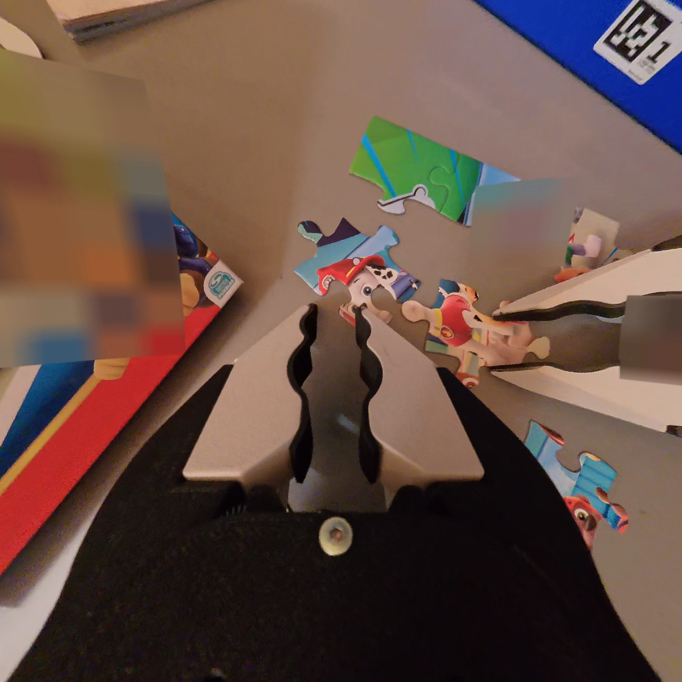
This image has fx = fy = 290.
Prompt: What is the distance between the camera and the surface at (231,290)? Answer in a sentence.
Response: From the viewpoint of this photo, the surface at (231,290) is 12.5 centimeters away.

Prompt: Find the depth of the surface at (187,655). Answer in a sentence.
Response: Relative to the camera, the surface at (187,655) sits at a depth of 3.8 centimeters.

Prompt: How far does the camera sit from the surface at (485,115)? Answer in a sentence.
Response: Along the camera's viewing axis, the surface at (485,115) is 18.7 centimeters out.

Prompt: Depth ordering question: the surface at (45,453) in front of the surface at (528,292) relative to the camera?
Response: yes

Prompt: Please give distance of the surface at (45,453) from the surface at (187,655). Answer in a sentence.
Response: A straight line from the surface at (45,453) to the surface at (187,655) would be 9.9 centimeters long.

